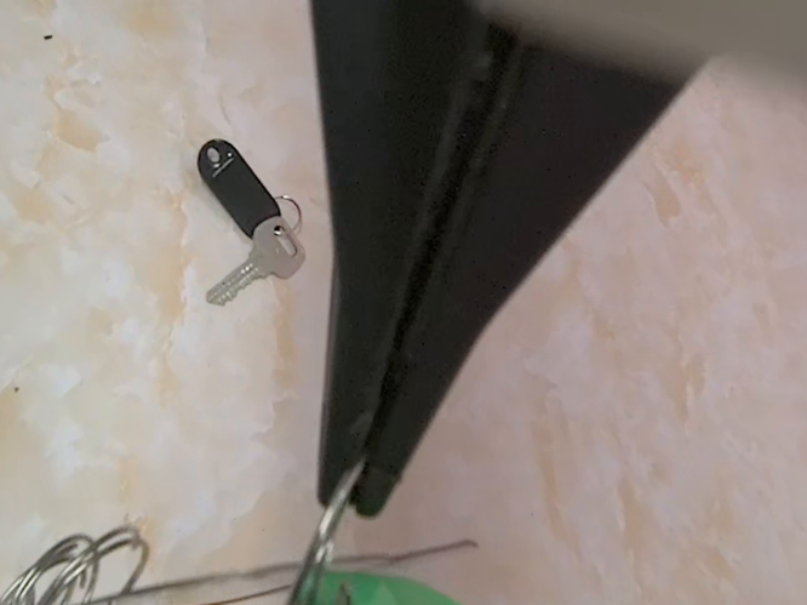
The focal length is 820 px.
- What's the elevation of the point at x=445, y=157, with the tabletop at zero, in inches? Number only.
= 9.4
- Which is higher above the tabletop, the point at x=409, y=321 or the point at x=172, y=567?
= point at x=409, y=321
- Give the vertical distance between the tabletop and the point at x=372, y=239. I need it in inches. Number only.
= 8.9
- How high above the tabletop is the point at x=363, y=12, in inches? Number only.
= 9.6
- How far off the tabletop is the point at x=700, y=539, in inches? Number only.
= 0.0
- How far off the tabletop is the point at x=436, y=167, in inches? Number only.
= 9.3
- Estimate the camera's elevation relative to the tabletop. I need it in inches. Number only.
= 11.7
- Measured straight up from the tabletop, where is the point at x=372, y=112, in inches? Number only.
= 9.3
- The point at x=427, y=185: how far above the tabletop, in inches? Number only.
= 9.3
